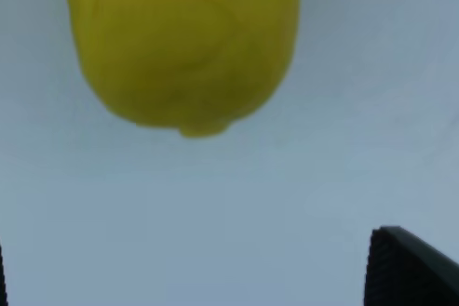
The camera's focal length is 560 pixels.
For the TCP to aim directly at the lemon near (180,6), the required in-plane correction is 0.1 cm left and 4.7 cm up.
The depth of the lemon near (180,6) is 13.3 cm.
